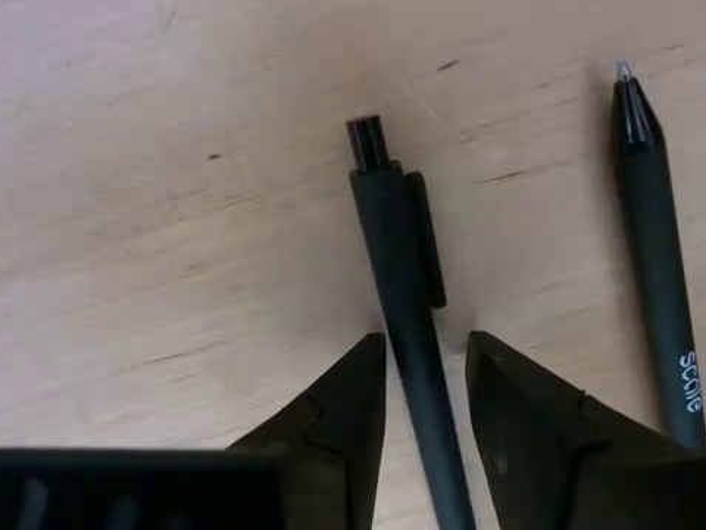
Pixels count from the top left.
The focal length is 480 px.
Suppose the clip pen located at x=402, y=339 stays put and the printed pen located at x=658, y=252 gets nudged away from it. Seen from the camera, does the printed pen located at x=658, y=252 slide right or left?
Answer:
right
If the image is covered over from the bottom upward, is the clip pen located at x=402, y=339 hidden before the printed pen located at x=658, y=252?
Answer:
yes
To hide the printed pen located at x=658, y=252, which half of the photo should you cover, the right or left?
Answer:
right
